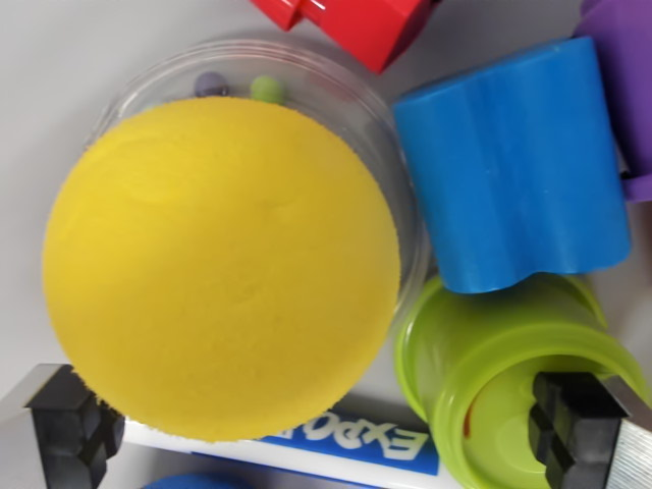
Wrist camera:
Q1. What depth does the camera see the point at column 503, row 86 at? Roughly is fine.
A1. Its depth is about 0.09 m.

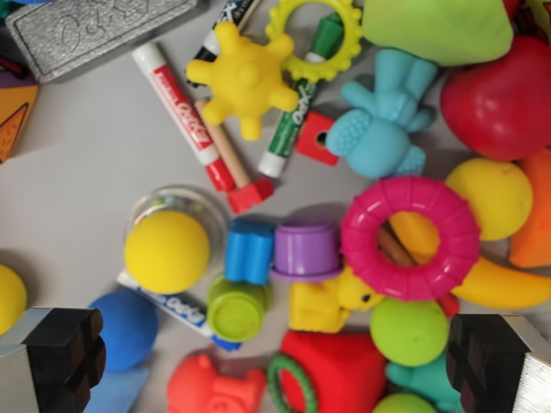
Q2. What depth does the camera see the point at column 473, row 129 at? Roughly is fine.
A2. Its depth is about 0.29 m.

